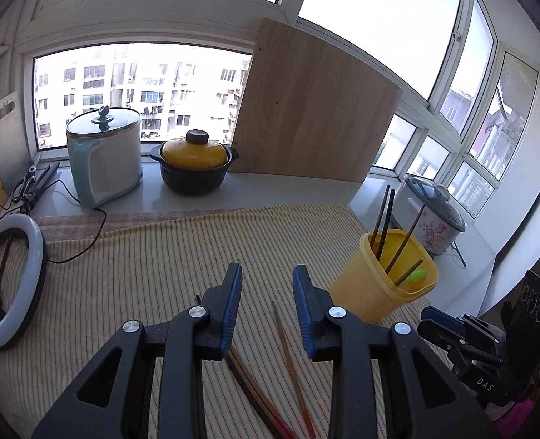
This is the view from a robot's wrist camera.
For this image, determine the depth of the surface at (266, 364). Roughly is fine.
Relative to the camera, the surface at (266, 364) sits at a depth of 0.24 meters.
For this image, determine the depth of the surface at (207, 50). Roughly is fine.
Relative to the camera, the surface at (207, 50) sits at a depth of 0.40 meters.
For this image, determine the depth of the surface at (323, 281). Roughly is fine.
Relative to the camera, the surface at (323, 281) sits at a depth of 0.38 meters.
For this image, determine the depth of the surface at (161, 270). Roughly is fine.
Relative to the camera, the surface at (161, 270) sits at a depth of 0.29 meters.
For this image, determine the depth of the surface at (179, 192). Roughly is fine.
Relative to the camera, the surface at (179, 192) sits at a depth of 0.43 meters.
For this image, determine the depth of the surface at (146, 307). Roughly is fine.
Relative to the camera, the surface at (146, 307) sits at a depth of 0.24 meters.
